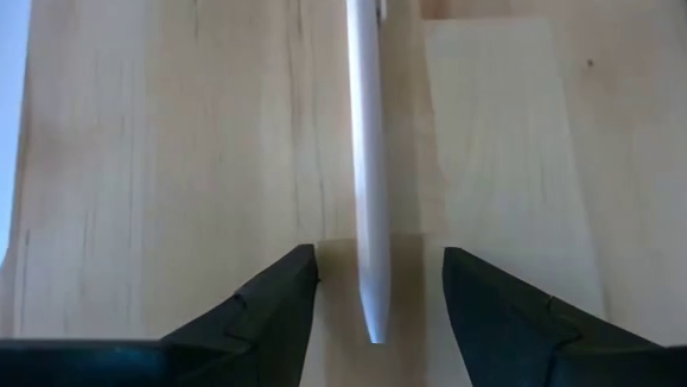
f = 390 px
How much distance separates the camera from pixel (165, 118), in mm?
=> ~108 millimetres
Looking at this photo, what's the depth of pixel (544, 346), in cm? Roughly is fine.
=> ~6 centimetres
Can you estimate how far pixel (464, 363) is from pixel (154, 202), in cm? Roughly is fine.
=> ~9 centimetres
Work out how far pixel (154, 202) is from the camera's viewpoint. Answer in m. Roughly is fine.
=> ~0.10 metres
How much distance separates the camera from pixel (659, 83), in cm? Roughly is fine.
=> ~11 centimetres
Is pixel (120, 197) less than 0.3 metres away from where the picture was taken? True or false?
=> True
